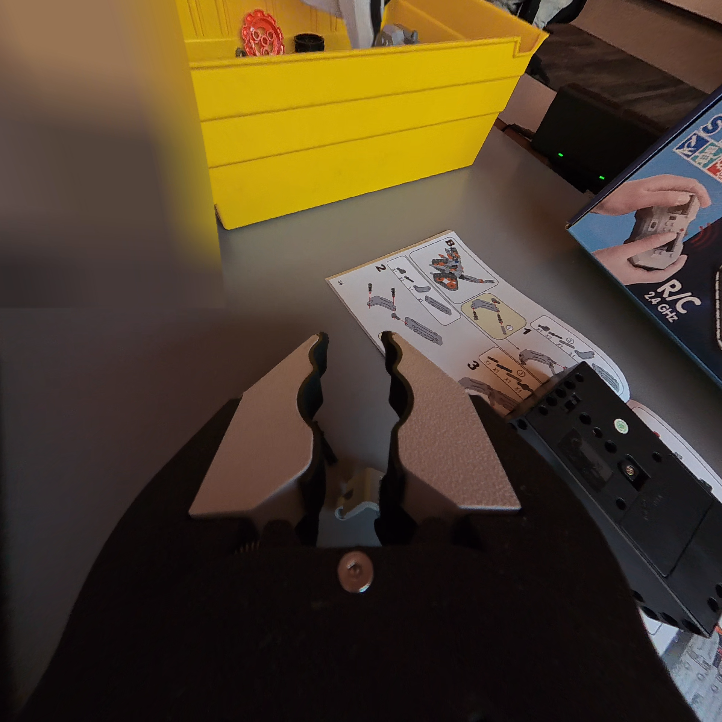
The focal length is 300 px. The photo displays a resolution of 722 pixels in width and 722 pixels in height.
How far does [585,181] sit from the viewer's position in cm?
33.6

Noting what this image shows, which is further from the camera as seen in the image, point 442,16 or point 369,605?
point 442,16

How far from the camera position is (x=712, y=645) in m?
0.14

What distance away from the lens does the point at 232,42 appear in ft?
0.95

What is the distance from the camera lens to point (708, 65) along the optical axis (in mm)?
3224

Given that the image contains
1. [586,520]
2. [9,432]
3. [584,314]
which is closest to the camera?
[586,520]

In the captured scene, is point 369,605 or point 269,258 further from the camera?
point 269,258

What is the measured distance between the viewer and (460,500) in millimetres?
65

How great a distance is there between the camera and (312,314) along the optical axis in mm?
206

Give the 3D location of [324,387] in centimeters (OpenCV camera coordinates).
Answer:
(-2.2, 1.6, 18.1)

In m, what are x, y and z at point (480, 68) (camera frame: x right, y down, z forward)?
(0.089, -0.219, 0.227)

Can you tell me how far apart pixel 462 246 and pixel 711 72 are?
542.4cm

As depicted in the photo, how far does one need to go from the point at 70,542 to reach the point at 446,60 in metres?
0.35

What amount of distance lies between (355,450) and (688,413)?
0.729 feet

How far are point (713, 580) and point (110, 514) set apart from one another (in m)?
0.26

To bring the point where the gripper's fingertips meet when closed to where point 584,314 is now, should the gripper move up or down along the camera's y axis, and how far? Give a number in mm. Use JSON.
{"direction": "up", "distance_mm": 23}

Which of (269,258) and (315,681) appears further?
(269,258)

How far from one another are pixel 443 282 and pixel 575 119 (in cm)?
26.1

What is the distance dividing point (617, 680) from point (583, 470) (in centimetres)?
11.9

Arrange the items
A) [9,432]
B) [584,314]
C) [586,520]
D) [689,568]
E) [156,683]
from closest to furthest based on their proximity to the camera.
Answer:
[156,683] → [586,520] → [689,568] → [9,432] → [584,314]

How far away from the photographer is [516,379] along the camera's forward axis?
0.617 ft

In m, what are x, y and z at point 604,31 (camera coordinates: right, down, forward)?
(2.762, -3.741, 3.442)

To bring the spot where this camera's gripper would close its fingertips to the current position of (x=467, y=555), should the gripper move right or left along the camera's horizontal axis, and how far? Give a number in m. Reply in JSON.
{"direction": "right", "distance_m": 0.020}

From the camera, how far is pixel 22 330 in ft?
0.58

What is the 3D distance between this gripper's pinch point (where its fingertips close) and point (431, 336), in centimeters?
7.2

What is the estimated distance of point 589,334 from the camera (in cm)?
22.4

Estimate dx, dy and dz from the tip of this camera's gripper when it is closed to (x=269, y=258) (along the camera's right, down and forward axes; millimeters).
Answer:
(-67, -63, 73)
